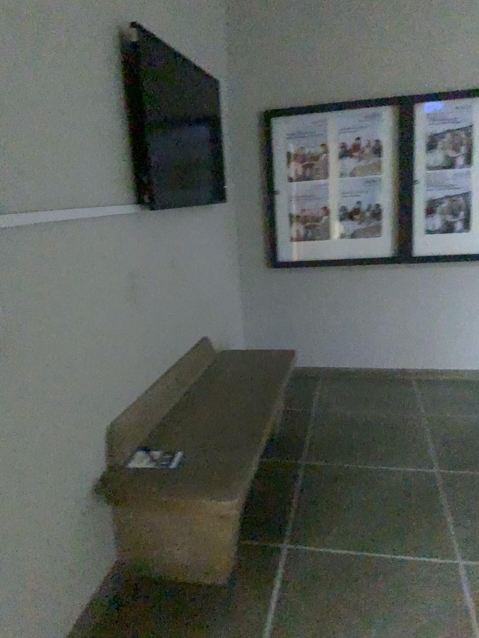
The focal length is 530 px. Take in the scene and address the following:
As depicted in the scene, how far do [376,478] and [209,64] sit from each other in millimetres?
2766

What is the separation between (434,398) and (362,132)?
1.90m

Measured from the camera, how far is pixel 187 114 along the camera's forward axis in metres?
2.86

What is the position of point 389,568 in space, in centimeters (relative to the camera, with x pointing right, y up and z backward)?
(58, -99, -205)

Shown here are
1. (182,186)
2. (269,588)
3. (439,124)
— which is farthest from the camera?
(439,124)

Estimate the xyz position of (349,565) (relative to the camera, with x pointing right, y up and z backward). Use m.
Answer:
(0.43, -0.99, -2.07)

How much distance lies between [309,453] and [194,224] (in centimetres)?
151

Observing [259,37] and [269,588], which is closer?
[269,588]

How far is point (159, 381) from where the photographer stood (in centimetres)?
265

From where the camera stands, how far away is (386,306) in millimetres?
3941

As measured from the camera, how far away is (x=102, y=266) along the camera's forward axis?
207cm

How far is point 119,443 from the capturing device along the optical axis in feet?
6.94

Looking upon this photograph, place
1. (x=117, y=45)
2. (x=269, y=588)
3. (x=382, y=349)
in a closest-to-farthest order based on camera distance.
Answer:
1. (x=269, y=588)
2. (x=117, y=45)
3. (x=382, y=349)

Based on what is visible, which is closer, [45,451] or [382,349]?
[45,451]

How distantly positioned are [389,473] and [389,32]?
2810mm

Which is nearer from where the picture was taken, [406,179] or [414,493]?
[414,493]

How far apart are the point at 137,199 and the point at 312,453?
1.66 m

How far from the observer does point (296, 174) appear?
3.86 m

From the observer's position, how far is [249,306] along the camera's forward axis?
4.16m

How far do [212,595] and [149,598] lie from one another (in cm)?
23

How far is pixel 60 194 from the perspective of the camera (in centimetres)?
177

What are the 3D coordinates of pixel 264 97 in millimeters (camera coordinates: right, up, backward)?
(185, 1532, -3785)

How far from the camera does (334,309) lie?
4027 millimetres
